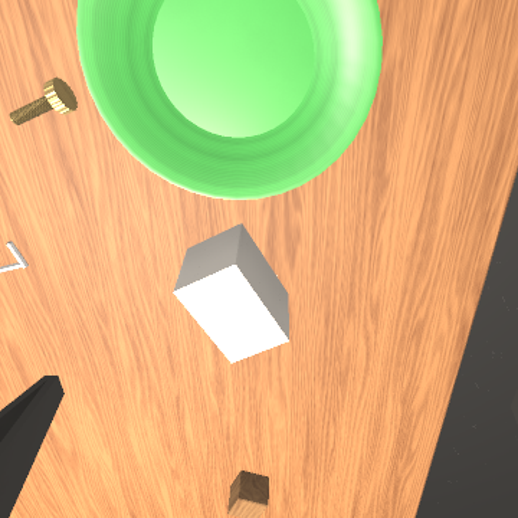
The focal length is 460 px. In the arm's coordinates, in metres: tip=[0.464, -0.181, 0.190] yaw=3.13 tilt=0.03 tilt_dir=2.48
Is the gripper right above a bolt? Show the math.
Bolt: at (53, 100)
Spot straight below the gripper: (285, 119)
Offset right in the image ≈ -0.126 m
Offset up in the image ≈ 0.013 m
Image right, in the arm's axes = (cos(yaw), sin(yaw)) = (cos(3.13), sin(3.13)) = (-1.000, 0.012)
Image up, in the arm's axes = (-sin(yaw), cos(yaw)) = (-0.012, -1.000)
Move = offset right · image right + offset up · image up = -0.126 · (-1.000, 0.012) + 0.013 · (-0.012, -1.000) = (0.126, -0.015) m
Goal = tip + move = (0.464, -0.181) + (0.126, -0.015) = (0.590, -0.196) m
Length of the move = √(0.126² + (-0.015)²) = 0.127 m
Lined up (within 0.02 m)? 0.127 ≥ 0.02, so no
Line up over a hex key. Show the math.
Hex key: at (2, 268)
Spot straight below the gripper: (285, 119)
Offset right in the image ≈ -0.200 m
Offset up in the image ≈ -0.109 m
Image right, in the arm's axes = (cos(yaw), sin(yaw)) = (cos(3.13), sin(3.13)) = (-1.000, 0.012)
Image up, in the arm's axes = (-sin(yaw), cos(yaw)) = (-0.012, -1.000)
Move = offset right · image right + offset up · image up = -0.200 · (-1.000, 0.012) + (-0.109) · (-0.012, -1.000) = (0.201, 0.107) m
Goal = tip + move = (0.464, -0.181) + (0.201, 0.107) = (0.665, -0.074) m
Length of the move = √(0.201² + 0.107²) = 0.228 m
Lined up to begin with (within 0.02 m)? 0.228 ≥ 0.02, so no
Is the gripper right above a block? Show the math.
Block: at (235, 294)
Spot straight below the gripper: (285, 119)
Offset right in the image ≈ -0.029 m
Offset up in the image ≈ -0.093 m
Image right, in the arm's axes = (cos(yaw), sin(yaw)) = (cos(3.13), sin(3.13)) = (-1.000, 0.012)
Image up, in the arm's axes = (-sin(yaw), cos(yaw)) = (-0.012, -1.000)
Move = offset right · image right + offset up · image up = -0.029 · (-1.000, 0.012) + (-0.093) · (-0.012, -1.000) = (0.030, 0.093) m
Goal = tip + move = (0.464, -0.181) + (0.030, 0.093) = (0.494, -0.088) m
Length of the move = √(0.030² + 0.093²) = 0.098 m
Lined up (within 0.02 m)? 0.098 ≥ 0.02, so no
